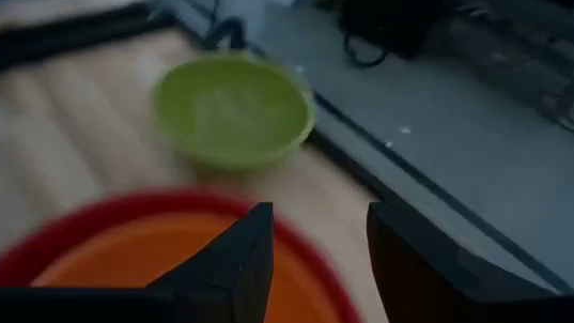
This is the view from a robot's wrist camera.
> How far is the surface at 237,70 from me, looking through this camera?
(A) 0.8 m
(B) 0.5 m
(B)
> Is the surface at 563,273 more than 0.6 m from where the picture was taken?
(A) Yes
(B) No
(A)
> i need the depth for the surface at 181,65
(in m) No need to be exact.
0.4 m
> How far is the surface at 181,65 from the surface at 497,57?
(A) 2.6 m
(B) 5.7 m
(A)
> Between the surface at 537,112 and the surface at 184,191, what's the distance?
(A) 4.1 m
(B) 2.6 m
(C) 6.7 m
(B)
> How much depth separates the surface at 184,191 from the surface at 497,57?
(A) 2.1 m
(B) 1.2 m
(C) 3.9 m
(A)
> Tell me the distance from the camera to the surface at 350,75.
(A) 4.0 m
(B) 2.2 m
(B)
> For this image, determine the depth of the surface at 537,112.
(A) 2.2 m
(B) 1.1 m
(A)
